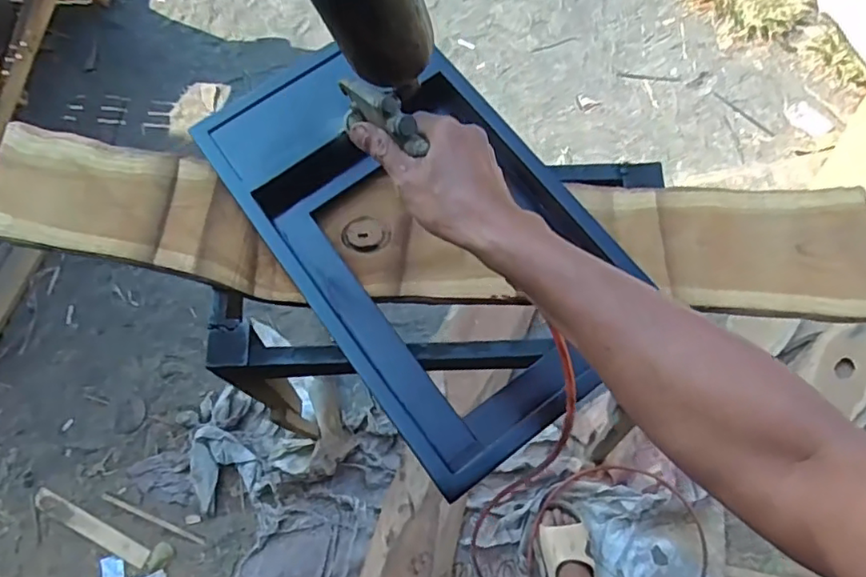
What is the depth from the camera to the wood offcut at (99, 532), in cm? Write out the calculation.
Edge pixels: (35, 495), (146, 560)
True span parallel to the image plane ≈ 30.0 cm
Span in pixels = √((146 − 35)² + (560 − 495)²) = 129 px
Focal length ≈ 580 px
Distance from the camera = focal length × true span / span in pixels = 580 × 30.0 / 129 = 134.9 cm
